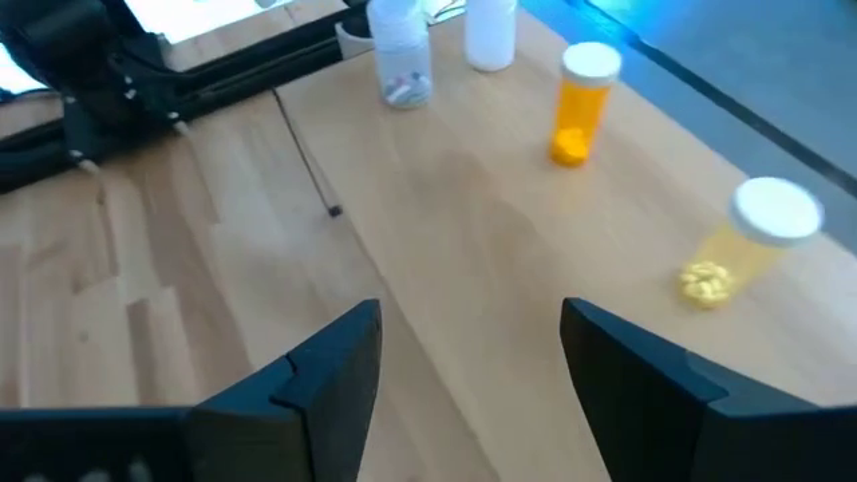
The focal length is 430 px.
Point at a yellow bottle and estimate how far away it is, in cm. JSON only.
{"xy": [774, 212], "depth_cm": 14.7}
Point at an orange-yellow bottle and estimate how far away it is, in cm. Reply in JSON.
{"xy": [591, 58], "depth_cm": 20.0}
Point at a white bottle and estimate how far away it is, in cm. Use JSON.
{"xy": [484, 20], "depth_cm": 26.9}
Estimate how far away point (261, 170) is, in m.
0.465
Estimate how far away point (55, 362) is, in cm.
36.2
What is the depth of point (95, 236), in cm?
43.3
